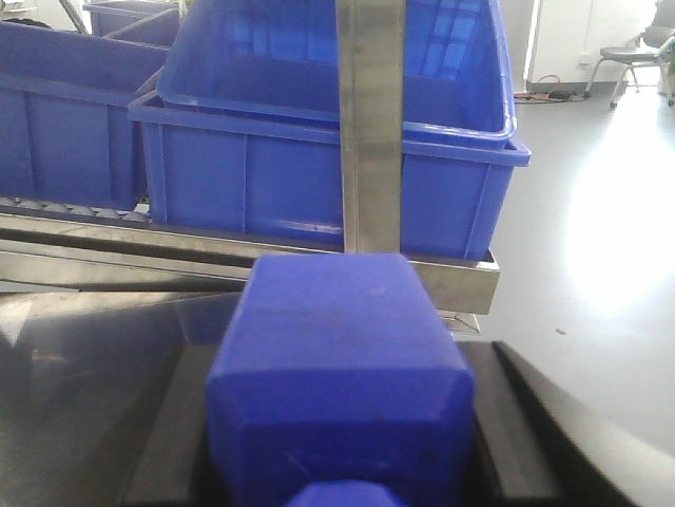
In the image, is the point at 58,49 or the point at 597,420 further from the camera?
the point at 58,49

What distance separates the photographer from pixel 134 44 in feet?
2.767

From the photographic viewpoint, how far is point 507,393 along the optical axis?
107 millimetres

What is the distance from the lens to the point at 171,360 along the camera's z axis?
110mm

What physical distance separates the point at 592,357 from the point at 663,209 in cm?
135.9

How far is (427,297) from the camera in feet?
0.399

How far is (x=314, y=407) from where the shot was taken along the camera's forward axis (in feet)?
0.278

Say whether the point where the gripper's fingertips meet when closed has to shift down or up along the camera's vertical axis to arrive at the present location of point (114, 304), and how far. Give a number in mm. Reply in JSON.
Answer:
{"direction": "down", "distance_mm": 48}

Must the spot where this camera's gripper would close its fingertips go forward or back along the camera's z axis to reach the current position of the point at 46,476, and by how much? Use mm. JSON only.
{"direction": "forward", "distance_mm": 275}

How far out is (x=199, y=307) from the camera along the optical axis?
0.595 m

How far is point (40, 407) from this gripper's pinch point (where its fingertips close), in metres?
0.436

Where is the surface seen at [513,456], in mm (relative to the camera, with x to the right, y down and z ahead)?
(32, 39, 93)

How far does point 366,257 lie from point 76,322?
514 millimetres

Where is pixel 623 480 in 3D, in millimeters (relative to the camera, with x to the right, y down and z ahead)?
(42, 35, 75)

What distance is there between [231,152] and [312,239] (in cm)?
14.9

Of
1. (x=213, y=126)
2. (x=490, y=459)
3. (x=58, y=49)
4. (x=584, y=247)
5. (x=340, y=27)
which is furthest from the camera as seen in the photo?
(x=584, y=247)

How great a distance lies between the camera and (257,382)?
0.085 metres

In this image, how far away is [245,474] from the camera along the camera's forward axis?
0.284 ft

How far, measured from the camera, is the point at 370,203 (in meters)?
0.576

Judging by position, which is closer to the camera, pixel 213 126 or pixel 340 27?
pixel 340 27

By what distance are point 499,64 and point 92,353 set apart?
0.585 meters

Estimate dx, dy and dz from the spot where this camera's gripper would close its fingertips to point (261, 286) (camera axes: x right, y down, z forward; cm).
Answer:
(-1.7, -1.8, 0.4)

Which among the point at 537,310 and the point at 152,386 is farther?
the point at 537,310

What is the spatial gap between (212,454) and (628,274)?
2.236 metres

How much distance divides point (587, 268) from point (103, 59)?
6.087 ft

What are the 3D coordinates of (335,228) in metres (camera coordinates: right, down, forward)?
(0.004, -0.010, 0.670)

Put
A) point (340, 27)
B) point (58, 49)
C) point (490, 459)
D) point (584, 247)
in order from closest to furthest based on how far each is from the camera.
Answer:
point (490, 459), point (340, 27), point (58, 49), point (584, 247)
